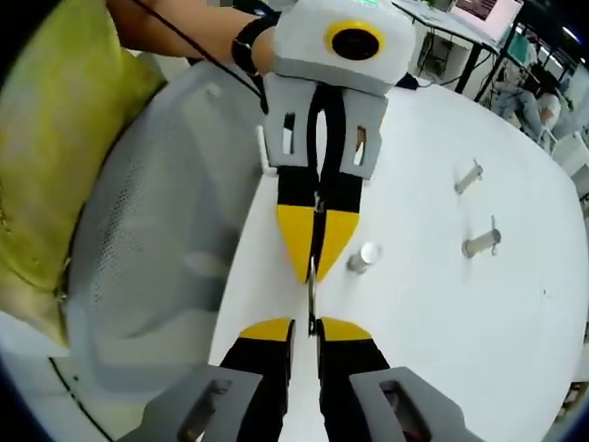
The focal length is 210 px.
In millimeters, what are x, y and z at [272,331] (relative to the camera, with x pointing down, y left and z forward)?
(49, 10, 85)

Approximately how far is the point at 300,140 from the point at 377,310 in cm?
19.9

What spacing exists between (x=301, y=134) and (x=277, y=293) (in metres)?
0.18

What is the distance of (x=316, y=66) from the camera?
0.09 metres

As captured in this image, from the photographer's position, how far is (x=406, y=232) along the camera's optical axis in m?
0.24

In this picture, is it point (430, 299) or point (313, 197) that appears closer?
point (313, 197)

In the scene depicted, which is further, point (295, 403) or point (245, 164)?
point (245, 164)

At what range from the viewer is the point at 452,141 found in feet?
0.97

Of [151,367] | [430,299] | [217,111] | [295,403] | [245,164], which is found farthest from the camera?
[245,164]

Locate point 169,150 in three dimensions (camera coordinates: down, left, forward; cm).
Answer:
(-7.5, 13.2, 18.8)

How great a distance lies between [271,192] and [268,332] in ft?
0.70

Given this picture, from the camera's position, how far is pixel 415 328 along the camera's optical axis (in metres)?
0.20

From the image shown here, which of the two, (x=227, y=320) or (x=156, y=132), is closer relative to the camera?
(x=156, y=132)

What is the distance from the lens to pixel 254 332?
0.08 metres

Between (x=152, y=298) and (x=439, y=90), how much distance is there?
0.68 meters

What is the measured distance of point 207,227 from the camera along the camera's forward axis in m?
0.25

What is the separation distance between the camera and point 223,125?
245 millimetres

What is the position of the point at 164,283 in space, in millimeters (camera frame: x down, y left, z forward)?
(67, 142, 194)

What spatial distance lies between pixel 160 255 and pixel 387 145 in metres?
0.34

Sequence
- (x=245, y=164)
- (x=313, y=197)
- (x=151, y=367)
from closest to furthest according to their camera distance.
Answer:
1. (x=313, y=197)
2. (x=151, y=367)
3. (x=245, y=164)

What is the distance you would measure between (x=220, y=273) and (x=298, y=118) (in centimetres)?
22.4

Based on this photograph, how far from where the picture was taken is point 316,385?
186mm

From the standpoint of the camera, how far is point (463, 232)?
235 millimetres
